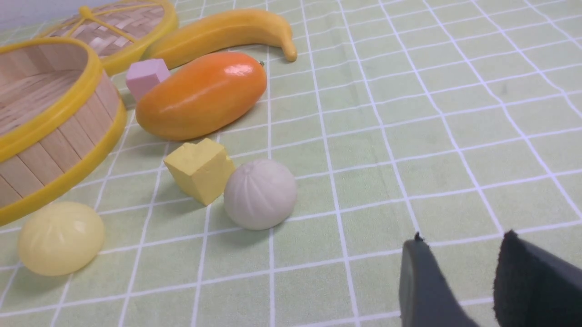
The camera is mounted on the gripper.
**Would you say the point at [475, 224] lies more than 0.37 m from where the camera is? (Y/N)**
N

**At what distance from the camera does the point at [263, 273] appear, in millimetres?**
266 mm

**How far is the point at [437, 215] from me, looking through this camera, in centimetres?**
27.3 cm

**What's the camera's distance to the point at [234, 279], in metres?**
0.266 m

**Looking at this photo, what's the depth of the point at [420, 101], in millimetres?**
362 mm

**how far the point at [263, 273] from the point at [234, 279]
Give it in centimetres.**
1.9 cm

